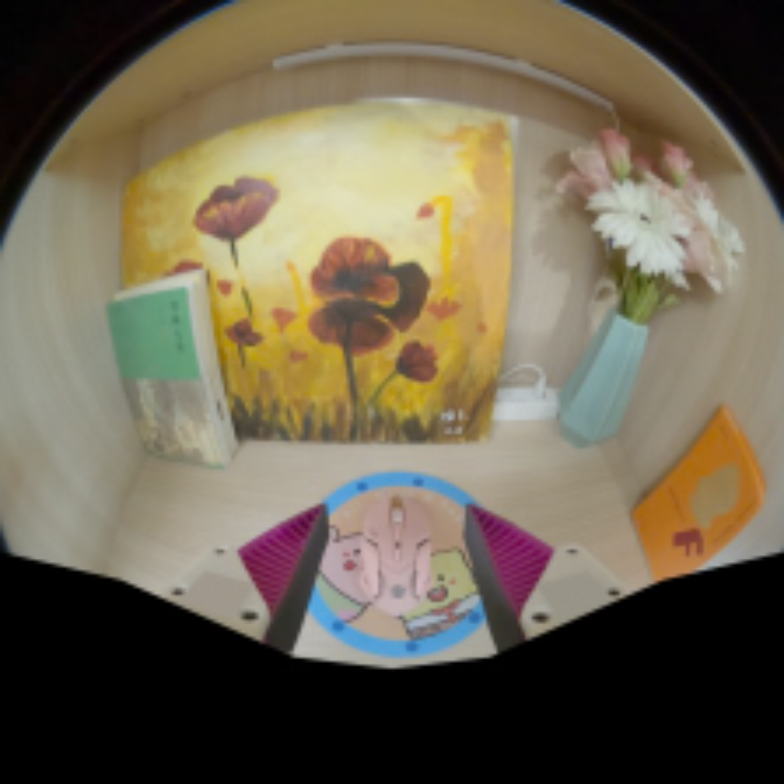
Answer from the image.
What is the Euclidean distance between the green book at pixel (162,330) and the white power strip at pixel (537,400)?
Around 49.9 centimetres.
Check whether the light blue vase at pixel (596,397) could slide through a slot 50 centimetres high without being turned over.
Yes.
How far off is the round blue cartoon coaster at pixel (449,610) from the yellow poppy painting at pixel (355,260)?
Around 35.0 centimetres.
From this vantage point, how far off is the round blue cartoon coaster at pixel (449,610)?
Around 22.9 centimetres.
